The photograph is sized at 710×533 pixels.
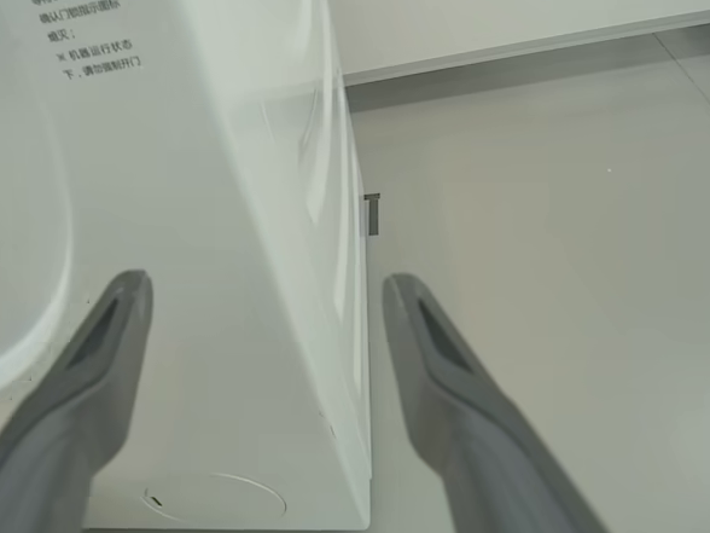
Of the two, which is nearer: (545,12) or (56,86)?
(56,86)

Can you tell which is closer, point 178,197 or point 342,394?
point 178,197

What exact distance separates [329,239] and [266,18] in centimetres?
16.1

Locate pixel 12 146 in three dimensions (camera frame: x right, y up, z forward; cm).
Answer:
(-13.9, 4.9, 21.9)

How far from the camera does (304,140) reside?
35.2cm

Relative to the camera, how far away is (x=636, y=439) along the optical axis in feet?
1.677

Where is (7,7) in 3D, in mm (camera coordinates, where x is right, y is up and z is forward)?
(-107, 81, 164)

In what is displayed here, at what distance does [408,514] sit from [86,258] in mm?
346

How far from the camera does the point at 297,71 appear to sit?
1.149 ft

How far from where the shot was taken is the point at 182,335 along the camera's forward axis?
0.280 m

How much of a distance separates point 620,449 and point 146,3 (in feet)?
1.576

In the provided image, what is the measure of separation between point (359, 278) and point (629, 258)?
0.277 metres

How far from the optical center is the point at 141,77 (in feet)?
0.605

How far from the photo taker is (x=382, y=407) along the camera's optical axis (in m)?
0.552

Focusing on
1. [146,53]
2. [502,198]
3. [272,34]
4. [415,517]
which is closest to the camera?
[146,53]

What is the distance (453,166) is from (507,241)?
0.513 feet

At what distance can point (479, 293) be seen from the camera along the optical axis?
0.638m

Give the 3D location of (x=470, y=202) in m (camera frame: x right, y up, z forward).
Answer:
(0.131, 0.077, 0.740)

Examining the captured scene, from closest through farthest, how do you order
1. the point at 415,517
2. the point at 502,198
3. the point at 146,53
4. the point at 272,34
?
the point at 146,53, the point at 272,34, the point at 415,517, the point at 502,198

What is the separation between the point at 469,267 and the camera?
0.667m

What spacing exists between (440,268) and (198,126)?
0.494 metres

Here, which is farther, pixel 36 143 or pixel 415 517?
pixel 415 517

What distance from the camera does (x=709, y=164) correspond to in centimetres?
72.5
